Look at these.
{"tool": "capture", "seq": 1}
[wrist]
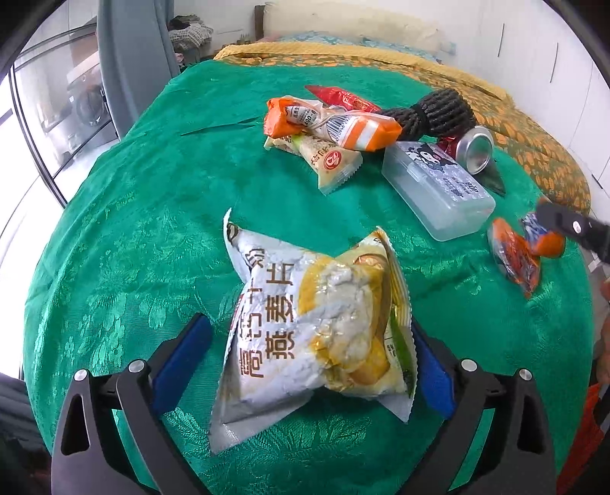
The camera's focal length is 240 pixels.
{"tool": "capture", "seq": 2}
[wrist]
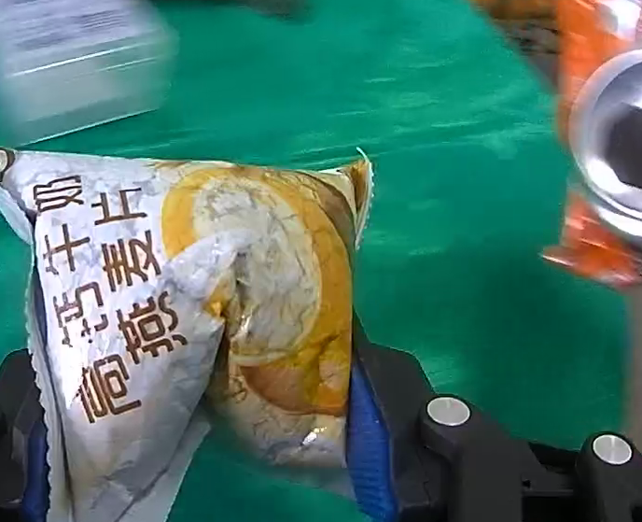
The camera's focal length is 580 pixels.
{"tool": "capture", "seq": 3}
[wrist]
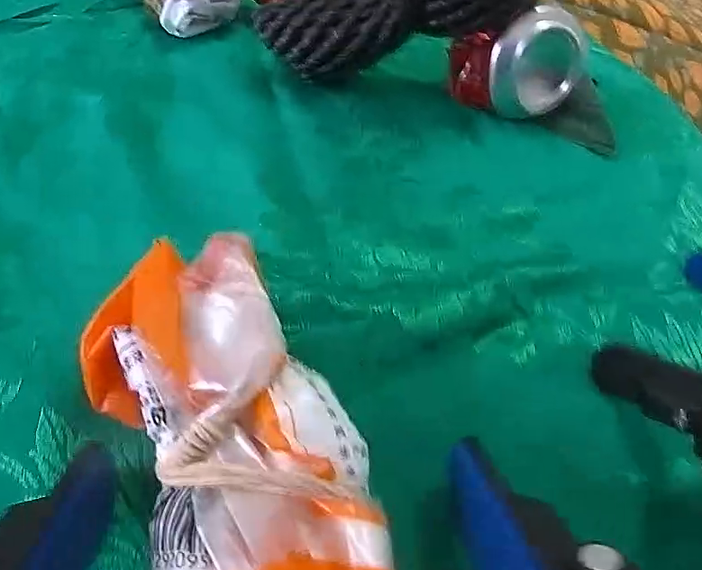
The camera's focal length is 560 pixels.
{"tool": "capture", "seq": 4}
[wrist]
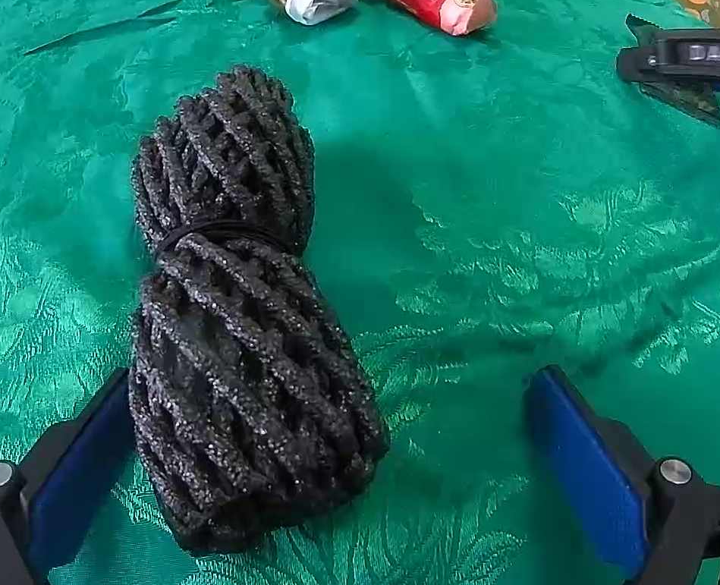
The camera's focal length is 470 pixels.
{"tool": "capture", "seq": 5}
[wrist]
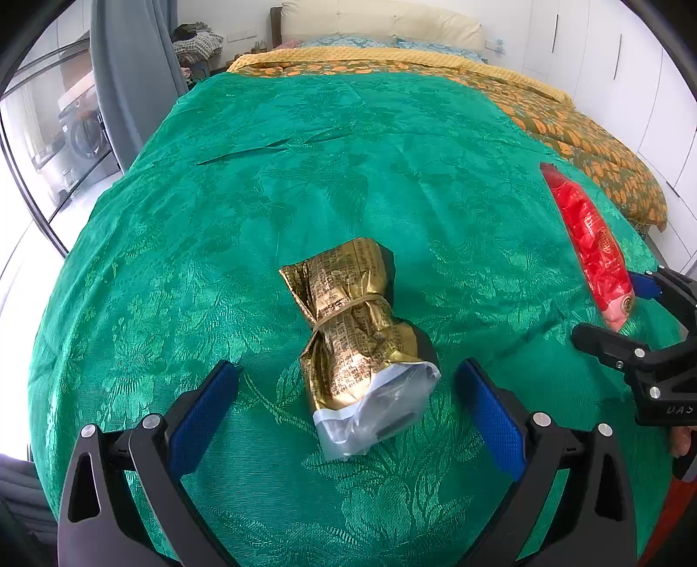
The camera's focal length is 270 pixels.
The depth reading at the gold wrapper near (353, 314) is 3.8 inches.
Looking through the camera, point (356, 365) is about 3.2 inches away.
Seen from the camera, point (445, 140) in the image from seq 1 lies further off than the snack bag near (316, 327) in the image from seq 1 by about 4.4 inches.
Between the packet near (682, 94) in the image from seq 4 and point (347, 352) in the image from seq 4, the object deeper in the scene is the packet near (682, 94) in the image from seq 4.
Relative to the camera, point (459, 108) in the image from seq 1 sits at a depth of 5.7 inches.
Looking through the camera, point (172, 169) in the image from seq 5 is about 8.7 inches away.
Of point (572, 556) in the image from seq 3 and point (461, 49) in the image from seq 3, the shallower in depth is point (572, 556) in the image from seq 3.
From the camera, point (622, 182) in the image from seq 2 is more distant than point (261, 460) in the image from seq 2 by 1.3 inches.
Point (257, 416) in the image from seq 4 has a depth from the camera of 2.8 inches.
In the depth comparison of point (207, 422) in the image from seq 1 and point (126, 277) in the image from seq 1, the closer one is point (207, 422) in the image from seq 1.
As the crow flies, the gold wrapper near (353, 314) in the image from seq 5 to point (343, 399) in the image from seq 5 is 1.2 inches.
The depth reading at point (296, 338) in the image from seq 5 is 4.6 inches.
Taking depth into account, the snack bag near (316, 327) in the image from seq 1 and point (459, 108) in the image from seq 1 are 8.6 inches apart.
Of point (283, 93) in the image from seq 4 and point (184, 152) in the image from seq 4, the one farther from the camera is point (283, 93) in the image from seq 4.
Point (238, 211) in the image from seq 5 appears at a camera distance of 6.8 inches.
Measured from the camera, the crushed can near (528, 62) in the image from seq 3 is 9.3 inches away.
